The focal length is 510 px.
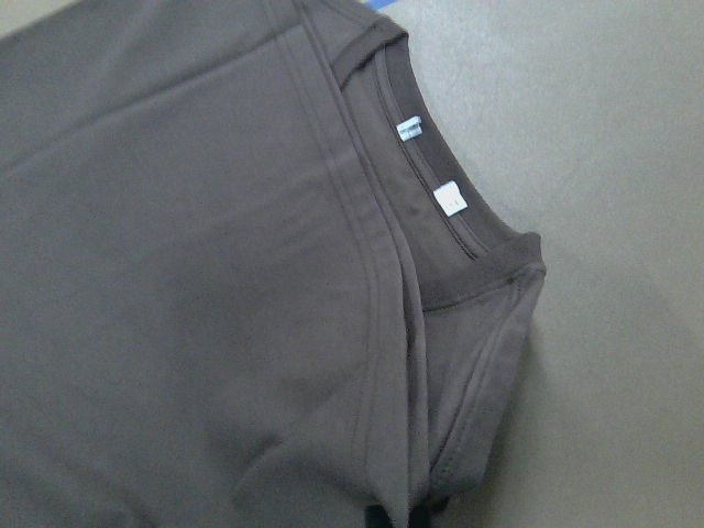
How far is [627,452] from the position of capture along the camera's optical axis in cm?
23.8

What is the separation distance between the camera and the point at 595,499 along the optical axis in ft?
0.77

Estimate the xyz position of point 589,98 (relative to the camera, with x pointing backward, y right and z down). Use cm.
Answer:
(-29.0, 13.4, -9.4)

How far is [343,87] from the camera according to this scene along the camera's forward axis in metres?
0.31

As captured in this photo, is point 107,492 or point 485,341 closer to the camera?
point 485,341

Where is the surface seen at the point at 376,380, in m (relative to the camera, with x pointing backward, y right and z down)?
(-0.237, 0.011, 0.055)

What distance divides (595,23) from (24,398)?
400 mm

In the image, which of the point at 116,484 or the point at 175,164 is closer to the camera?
the point at 116,484

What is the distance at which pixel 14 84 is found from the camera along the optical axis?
374mm

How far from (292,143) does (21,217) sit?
7.36 inches

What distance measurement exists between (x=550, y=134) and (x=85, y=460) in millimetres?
314

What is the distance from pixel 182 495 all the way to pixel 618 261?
10.02 inches

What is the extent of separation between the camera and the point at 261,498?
0.24 metres

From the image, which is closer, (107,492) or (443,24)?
(107,492)

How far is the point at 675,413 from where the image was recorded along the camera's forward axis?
0.24 metres

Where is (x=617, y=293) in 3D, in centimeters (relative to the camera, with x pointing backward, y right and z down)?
(-25.9, 13.4, 1.6)

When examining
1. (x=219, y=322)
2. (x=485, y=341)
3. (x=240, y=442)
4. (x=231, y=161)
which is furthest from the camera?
(x=231, y=161)

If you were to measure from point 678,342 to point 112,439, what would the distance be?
295 millimetres

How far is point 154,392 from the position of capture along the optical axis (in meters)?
0.28

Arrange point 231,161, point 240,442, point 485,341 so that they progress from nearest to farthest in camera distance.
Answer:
point 485,341, point 240,442, point 231,161

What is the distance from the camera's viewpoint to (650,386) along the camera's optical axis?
244 mm

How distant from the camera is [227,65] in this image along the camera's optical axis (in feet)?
1.10

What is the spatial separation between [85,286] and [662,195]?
33.2cm
